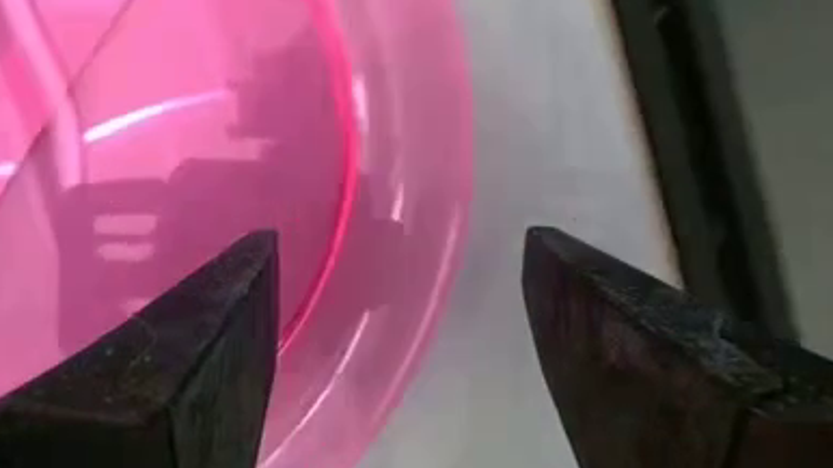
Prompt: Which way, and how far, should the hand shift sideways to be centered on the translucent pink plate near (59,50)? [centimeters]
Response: 5.7 cm to the left

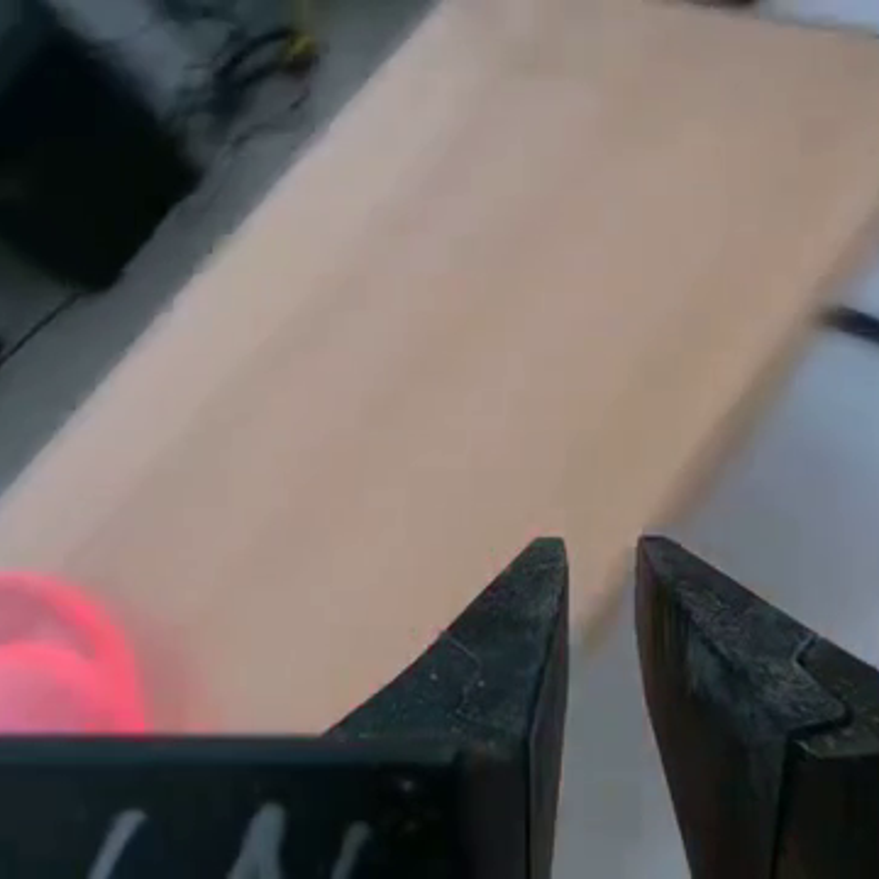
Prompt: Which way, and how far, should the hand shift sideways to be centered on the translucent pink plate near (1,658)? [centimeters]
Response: 16.1 cm to the left

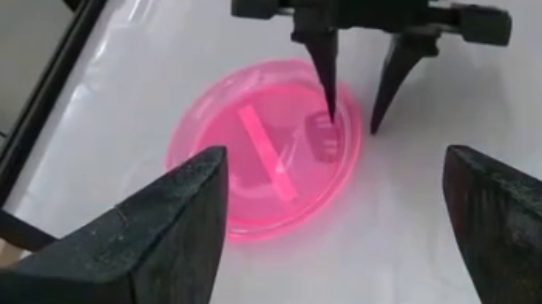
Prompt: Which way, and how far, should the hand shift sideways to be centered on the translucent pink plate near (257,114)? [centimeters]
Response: 4.2 cm to the left

